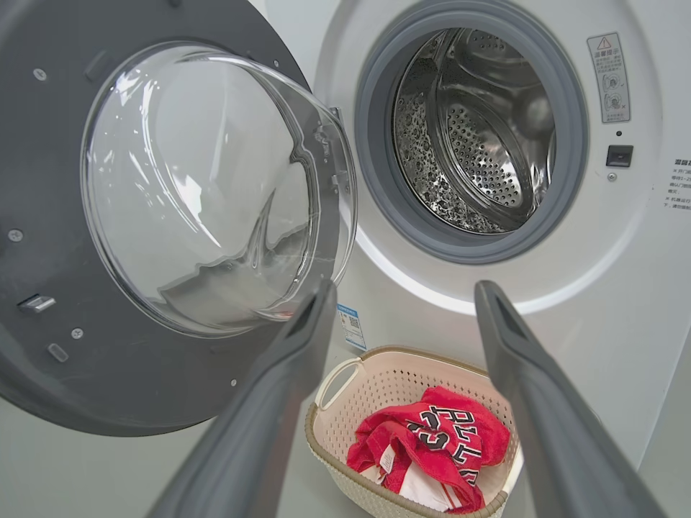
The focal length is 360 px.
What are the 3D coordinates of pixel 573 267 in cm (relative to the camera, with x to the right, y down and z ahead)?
(28.1, 1.0, 40.6)

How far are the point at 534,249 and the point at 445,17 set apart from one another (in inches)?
11.39

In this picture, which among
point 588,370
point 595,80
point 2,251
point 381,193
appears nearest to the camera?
point 2,251

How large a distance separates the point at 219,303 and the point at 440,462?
14.73 inches

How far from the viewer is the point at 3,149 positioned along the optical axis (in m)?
0.240

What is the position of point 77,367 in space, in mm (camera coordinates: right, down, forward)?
(-195, 79, 271)

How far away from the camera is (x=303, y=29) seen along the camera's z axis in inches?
19.56

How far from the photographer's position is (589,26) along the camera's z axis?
12.21 inches

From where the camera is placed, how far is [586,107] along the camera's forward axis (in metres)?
0.341

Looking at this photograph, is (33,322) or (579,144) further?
(579,144)

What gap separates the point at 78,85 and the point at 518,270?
1.594 ft

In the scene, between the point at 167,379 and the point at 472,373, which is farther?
the point at 472,373

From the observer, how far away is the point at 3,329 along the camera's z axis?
236 millimetres

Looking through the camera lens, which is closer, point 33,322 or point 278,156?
point 33,322

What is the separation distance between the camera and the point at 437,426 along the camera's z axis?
1.665 feet

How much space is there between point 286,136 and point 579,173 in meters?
0.317

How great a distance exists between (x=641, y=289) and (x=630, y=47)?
9.45 inches

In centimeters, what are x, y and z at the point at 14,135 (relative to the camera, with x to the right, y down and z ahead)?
(-20.8, -7.7, 24.4)

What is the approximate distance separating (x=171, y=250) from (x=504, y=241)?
389mm

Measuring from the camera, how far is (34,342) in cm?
24.8

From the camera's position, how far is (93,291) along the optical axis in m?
0.285

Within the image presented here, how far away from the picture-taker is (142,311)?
317mm

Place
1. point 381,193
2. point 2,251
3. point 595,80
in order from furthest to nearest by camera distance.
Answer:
point 381,193 > point 595,80 > point 2,251
